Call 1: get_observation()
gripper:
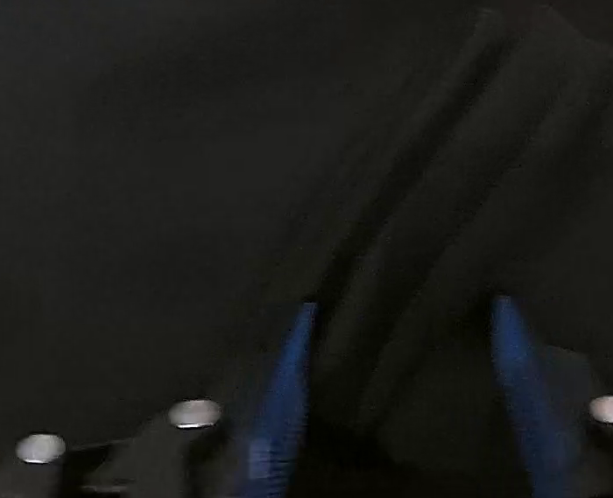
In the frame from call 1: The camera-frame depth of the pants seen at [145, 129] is 0.153 m.
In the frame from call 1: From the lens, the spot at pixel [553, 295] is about 0.120 m away.
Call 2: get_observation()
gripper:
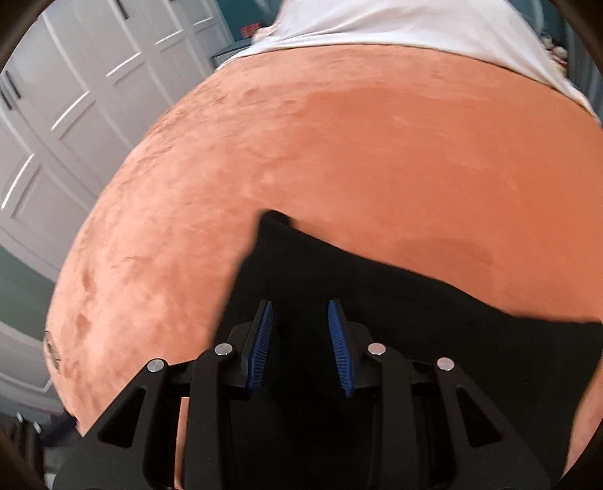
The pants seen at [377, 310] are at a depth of 0.154 m.
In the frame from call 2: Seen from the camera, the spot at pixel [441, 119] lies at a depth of 0.249 m.
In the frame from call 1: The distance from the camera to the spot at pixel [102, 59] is 0.164 m.
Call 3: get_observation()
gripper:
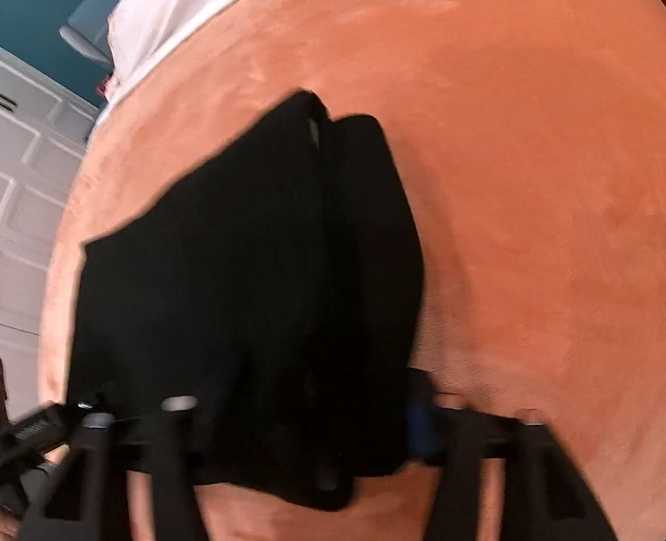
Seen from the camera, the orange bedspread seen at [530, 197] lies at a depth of 0.116 m.
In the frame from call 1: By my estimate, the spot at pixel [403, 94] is 0.141 m from the camera.
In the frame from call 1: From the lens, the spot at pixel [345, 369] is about 0.122 m away.
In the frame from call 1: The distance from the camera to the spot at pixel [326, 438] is 0.119 m.
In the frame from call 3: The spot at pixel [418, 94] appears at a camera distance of 0.161 m.
